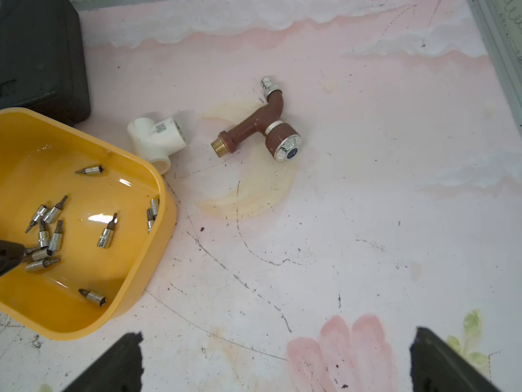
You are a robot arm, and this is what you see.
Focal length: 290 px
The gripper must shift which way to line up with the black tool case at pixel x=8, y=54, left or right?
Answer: left
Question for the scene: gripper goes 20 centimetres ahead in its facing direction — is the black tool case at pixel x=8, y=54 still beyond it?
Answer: yep
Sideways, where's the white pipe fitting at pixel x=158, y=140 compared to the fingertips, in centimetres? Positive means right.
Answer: -13.4
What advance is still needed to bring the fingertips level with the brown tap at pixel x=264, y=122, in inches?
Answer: 10.7
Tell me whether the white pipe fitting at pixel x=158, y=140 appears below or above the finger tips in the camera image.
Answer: above
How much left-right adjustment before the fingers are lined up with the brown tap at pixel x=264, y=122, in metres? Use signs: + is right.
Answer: -0.013
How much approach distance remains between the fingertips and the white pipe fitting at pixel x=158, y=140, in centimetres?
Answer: 25.0
